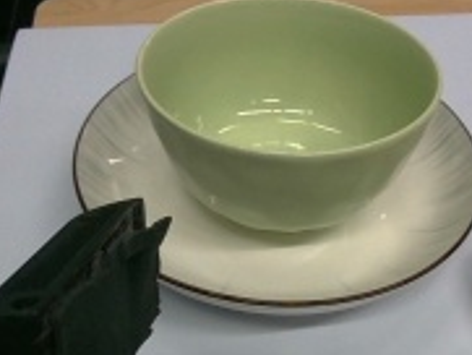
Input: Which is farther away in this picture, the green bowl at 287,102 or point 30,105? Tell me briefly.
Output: Farther: point 30,105
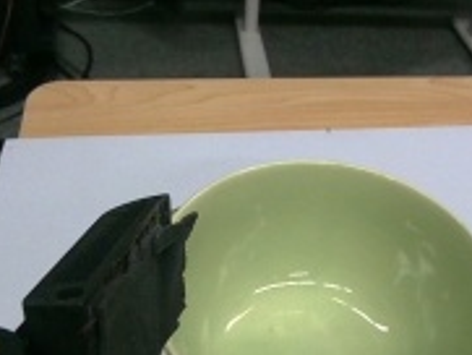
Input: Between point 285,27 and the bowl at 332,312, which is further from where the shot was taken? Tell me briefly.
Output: Point 285,27 is further.
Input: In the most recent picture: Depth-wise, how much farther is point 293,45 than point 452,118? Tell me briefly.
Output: It's 128.7 cm deeper.
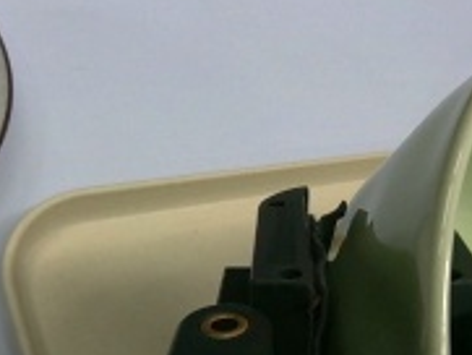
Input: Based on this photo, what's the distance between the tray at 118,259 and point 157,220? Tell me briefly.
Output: approx 2.3 cm
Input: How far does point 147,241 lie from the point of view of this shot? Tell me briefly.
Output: Somewhere near 21.5 cm.
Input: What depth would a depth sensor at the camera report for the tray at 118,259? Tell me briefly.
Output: The depth is 20.7 cm.
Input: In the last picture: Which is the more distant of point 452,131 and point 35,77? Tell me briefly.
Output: It's point 35,77.
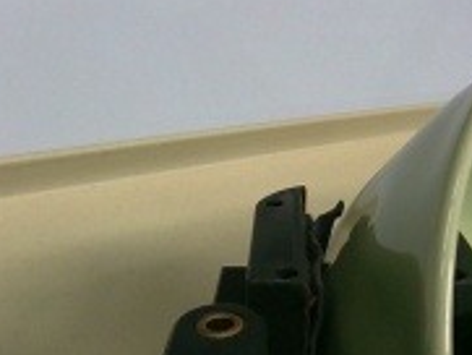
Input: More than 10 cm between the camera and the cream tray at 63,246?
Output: Yes
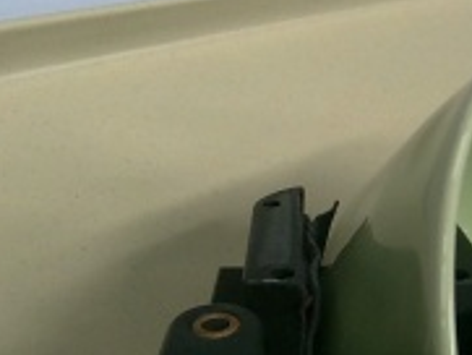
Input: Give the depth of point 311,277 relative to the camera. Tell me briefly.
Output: That's 8.4 cm.
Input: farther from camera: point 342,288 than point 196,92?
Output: No
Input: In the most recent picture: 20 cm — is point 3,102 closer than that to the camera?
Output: Yes
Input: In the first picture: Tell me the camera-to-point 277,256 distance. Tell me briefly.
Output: Maybe 24.1 cm.
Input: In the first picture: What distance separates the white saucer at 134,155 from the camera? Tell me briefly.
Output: Somewhere near 28.3 cm.
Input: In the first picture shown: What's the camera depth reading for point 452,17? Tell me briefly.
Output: I'd estimate 42.1 cm.
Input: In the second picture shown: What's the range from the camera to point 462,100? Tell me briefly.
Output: Roughly 45.1 cm from the viewpoint.
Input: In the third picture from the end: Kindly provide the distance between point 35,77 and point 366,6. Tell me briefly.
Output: 25.1 cm or so.
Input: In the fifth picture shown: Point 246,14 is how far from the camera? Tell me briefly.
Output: It's 19.4 cm away.
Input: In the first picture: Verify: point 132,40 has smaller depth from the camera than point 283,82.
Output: No
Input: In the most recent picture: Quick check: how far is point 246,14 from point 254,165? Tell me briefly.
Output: That's roughly 5.8 cm.
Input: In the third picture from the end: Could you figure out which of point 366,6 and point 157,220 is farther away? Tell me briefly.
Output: point 366,6
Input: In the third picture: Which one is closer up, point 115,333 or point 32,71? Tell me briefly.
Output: Point 115,333 is nearer.
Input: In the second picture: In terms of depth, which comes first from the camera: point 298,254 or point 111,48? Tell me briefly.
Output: Point 298,254, by the look of it.
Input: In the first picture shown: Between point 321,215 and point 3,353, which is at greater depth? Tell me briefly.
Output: Point 321,215, I'd say.
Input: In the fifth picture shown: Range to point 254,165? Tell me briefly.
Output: Maybe 16.6 cm.
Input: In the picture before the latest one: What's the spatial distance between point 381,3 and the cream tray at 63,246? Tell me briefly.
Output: Looks like 26.6 cm.
